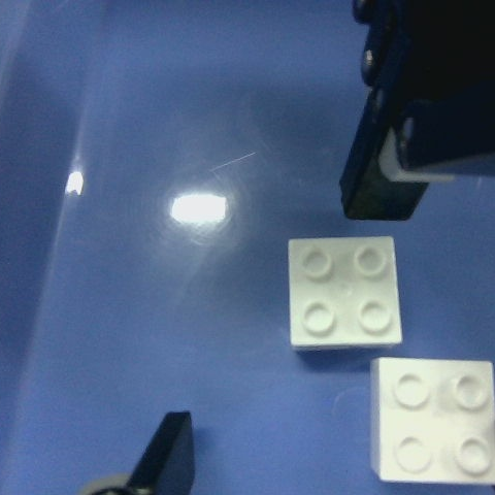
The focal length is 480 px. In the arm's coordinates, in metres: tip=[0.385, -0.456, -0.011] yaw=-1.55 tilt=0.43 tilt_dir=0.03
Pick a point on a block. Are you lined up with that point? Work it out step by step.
Block: pixel (342, 278)
Spot straight below the gripper: (335, 420)
Error right in the image ~ 0.002 m
Error up in the image ~ 0.040 m
Image right, in the arm's axes = (cos(yaw), sin(yaw)) = (cos(-1.55), sin(-1.55)) = (0.021, -1.000)
Image up, in the arm's axes = (-sin(yaw), cos(yaw)) = (1.000, 0.021)
Move = error right * image right + error up * image up = 0.002 * (0.021, -1.000) + 0.040 * (1.000, 0.021) = (0.040, -0.001) m
Target = tip + move = (0.385, -0.456) + (0.040, -0.001) = (0.425, -0.457) m
Length of the move = sqrt(0.040**2 + (-0.001)**2) = 0.040 m
Lined up (within 0.02 m)? 0.040 >= 0.02, so no
